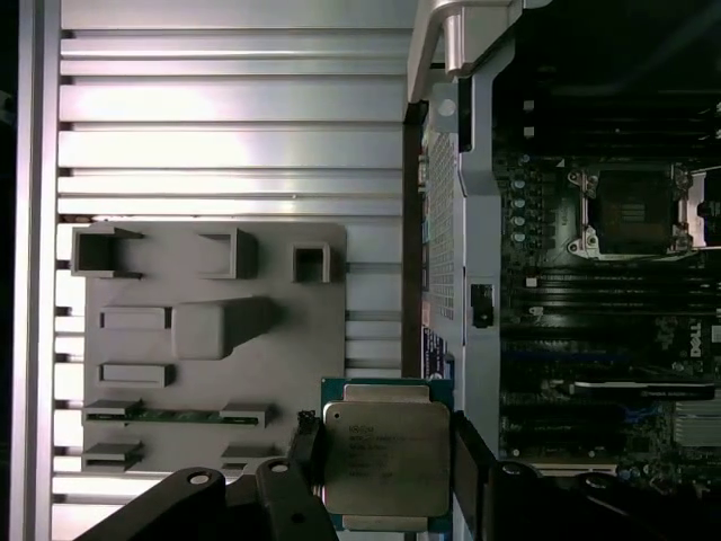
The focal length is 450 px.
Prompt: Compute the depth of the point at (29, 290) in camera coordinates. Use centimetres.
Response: Looks like 38.0 cm.

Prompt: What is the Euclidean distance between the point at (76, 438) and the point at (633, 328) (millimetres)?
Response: Around 469 mm.

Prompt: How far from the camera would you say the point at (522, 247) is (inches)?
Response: Depth: 13.7 in.

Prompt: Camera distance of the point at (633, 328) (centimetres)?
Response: The point at (633, 328) sits about 34.7 cm away.

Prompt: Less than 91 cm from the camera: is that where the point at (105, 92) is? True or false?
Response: true

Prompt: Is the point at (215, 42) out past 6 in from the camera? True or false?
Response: true

